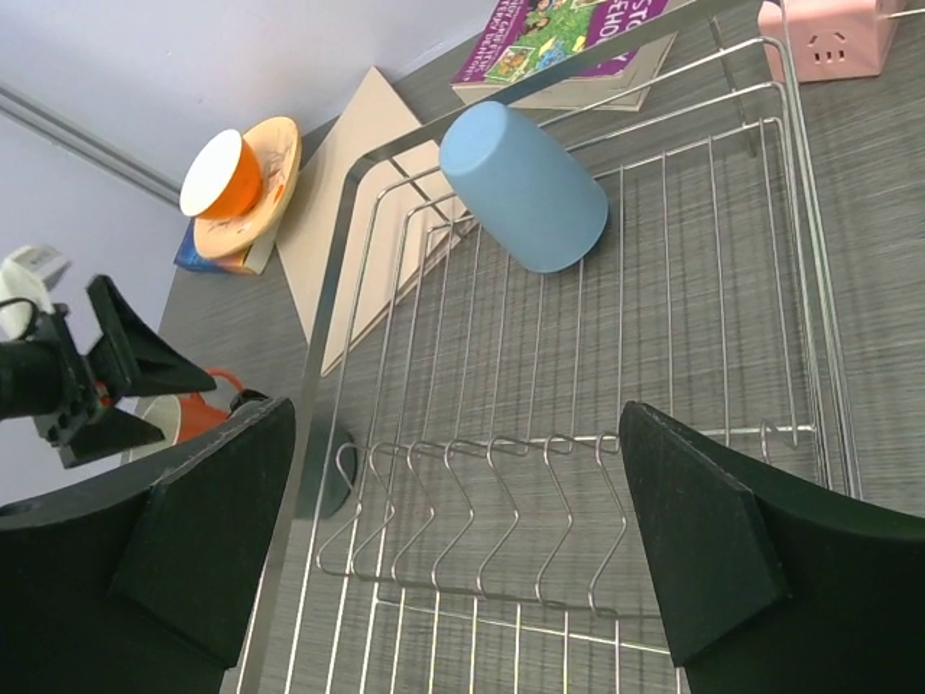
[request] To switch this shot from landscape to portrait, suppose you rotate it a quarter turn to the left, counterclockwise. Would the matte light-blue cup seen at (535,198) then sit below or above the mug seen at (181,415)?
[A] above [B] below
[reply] [A]
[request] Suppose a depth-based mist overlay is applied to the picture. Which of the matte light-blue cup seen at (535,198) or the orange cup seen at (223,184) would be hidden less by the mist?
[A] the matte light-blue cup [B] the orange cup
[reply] [A]
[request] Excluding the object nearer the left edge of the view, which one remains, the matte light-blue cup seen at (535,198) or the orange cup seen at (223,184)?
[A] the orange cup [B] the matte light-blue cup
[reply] [B]
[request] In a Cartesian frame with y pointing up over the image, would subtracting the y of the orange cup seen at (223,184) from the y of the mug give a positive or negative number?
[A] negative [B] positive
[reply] [A]
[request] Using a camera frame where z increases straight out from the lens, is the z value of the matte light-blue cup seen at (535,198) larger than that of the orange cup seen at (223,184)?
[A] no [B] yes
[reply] [A]
